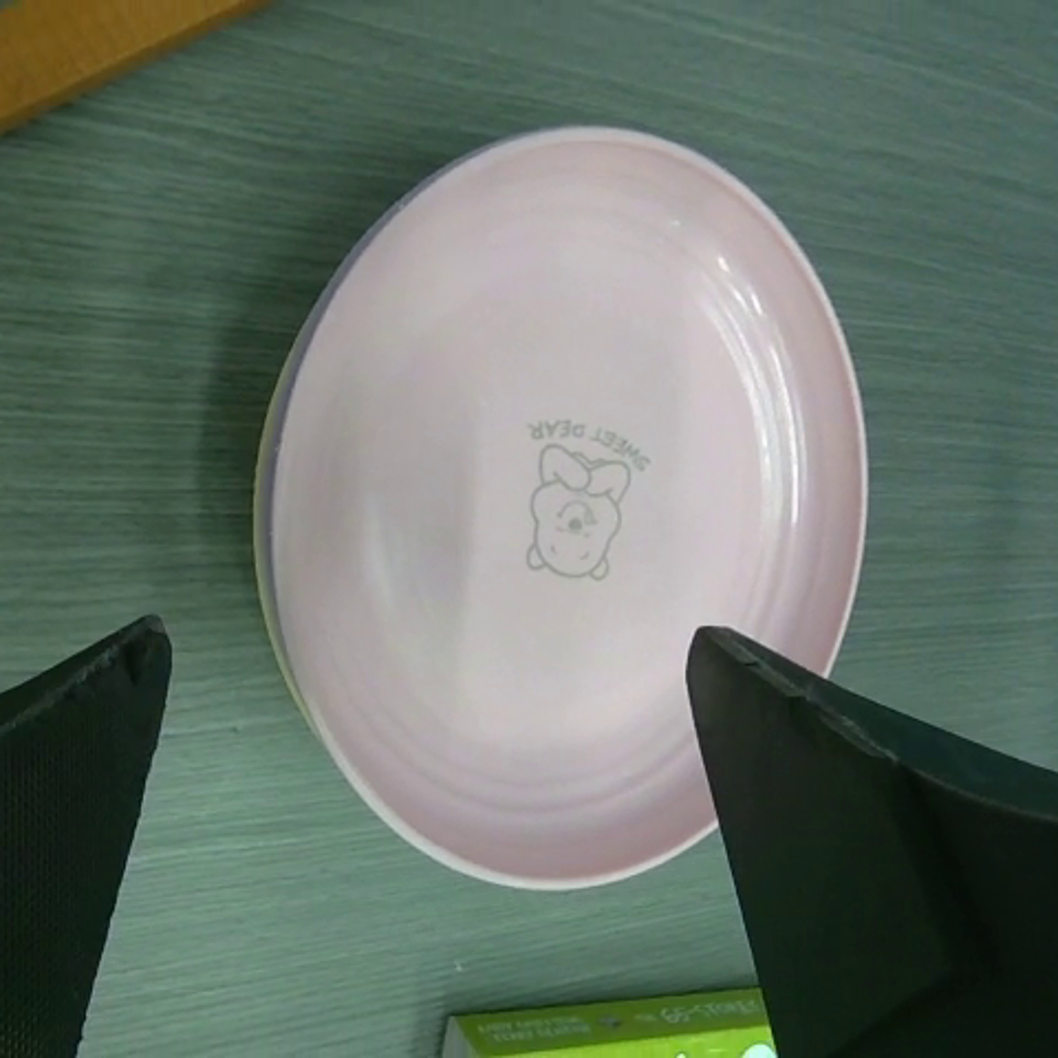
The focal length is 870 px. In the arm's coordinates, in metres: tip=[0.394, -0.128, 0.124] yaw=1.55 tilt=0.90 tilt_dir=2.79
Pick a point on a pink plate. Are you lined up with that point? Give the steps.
Pink plate: pixel (569, 435)
Spot straight below the gripper: (336, 599)
Offset right in the image ≈ 0.072 m
Offset up in the image ≈ 0.043 m
Image right, in the arm's axes = (cos(yaw), sin(yaw)) = (cos(1.55), sin(1.55)) = (0.021, 1.000)
Image up, in the arm's axes = (-sin(yaw), cos(yaw)) = (-1.000, 0.021)
Move = offset right × image right + offset up × image up = 0.072 × (0.021, 1.000) + 0.043 × (-1.000, 0.021) = (-0.041, 0.073) m
Goal = tip + move = (0.394, -0.128) + (-0.041, 0.073) = (0.353, -0.055) m
Distance to move = √((-0.041)² + 0.073²) = 0.084 m
Lined up (within 0.02 m)? 0.084 ≥ 0.02, so no
